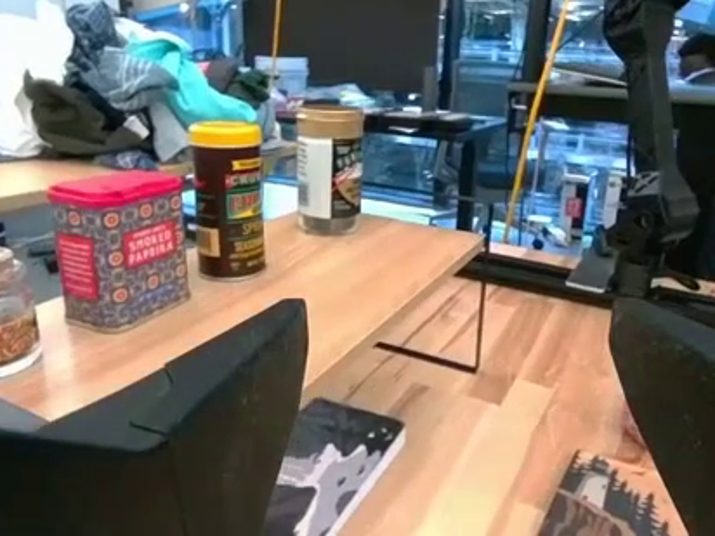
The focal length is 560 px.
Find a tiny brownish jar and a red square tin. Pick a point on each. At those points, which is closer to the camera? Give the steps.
Tiny brownish jar: pixel (223, 139), depth: about 36.3 cm
Red square tin: pixel (115, 209), depth: about 29.2 cm
Comparison: 29.2 < 36.3
Closer to the camera: red square tin
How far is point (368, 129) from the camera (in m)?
2.050
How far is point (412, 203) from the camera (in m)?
3.427
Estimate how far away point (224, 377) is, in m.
0.073
